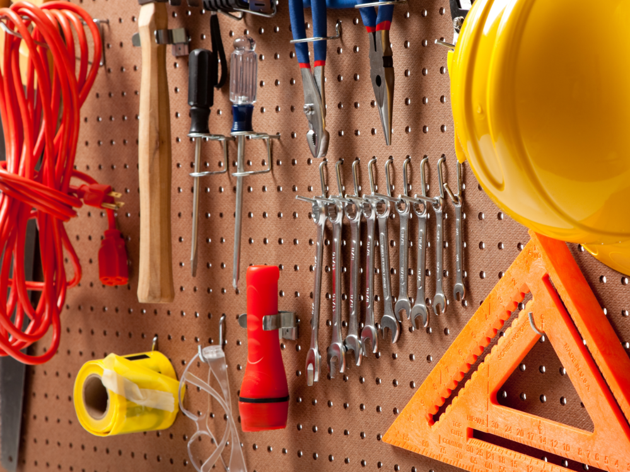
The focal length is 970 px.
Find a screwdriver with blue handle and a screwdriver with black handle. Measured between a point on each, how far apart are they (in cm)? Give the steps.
Screwdriver with blue handle: at (242, 121), depth: about 91.8 cm
Screwdriver with black handle: at (200, 123), depth: about 93.9 cm
Difference in the image plane: about 4.4 cm
Depth difference = 93.9 - 91.8 = 2.1 cm
Total distance = sqrt(difference in the image plane^2 + depth difference^2) = sqrt(4.4^2 + 2.1^2) = 4.9 cm
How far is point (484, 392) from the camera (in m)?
0.793
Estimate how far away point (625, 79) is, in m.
0.639
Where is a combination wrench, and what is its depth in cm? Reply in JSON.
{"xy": [315, 317], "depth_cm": 90.4}
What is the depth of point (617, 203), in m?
0.661
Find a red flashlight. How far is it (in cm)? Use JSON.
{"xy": [263, 356], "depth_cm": 90.7}
